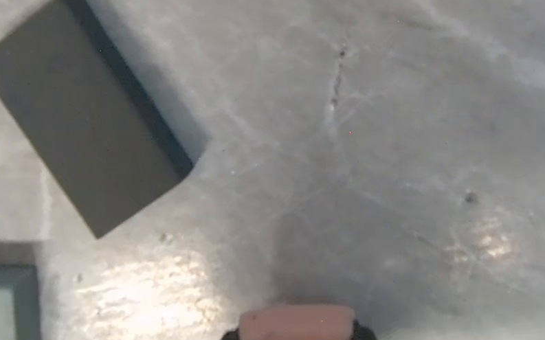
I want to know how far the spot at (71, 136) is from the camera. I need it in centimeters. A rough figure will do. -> 10 centimeters, roughly.
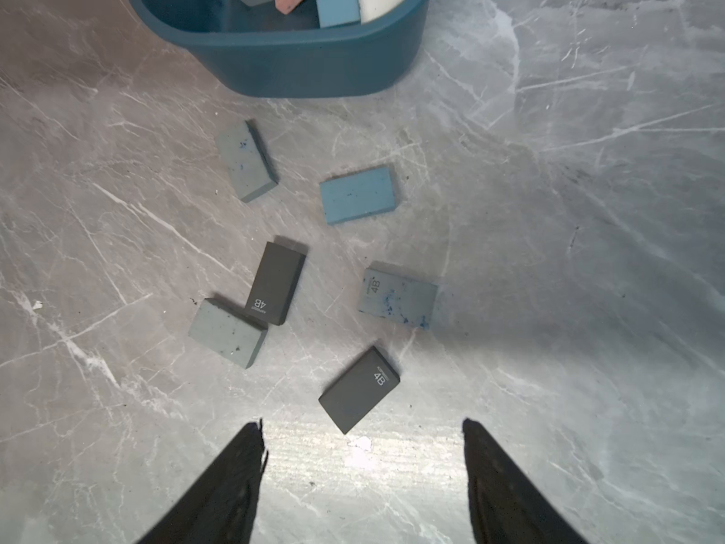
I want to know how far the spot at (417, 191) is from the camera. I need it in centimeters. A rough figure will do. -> 19 centimeters, roughly.
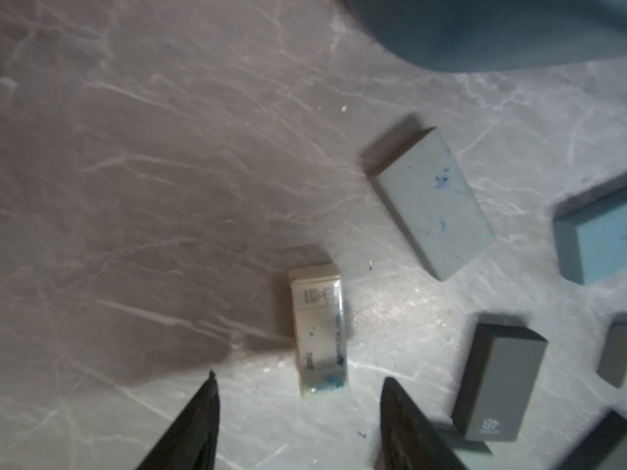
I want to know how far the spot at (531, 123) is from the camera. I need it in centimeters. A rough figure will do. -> 11 centimeters, roughly.
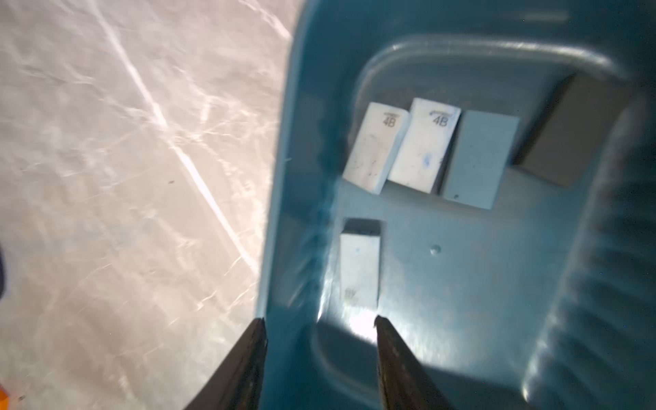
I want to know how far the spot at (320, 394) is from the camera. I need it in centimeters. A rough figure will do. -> 15 centimeters, roughly.
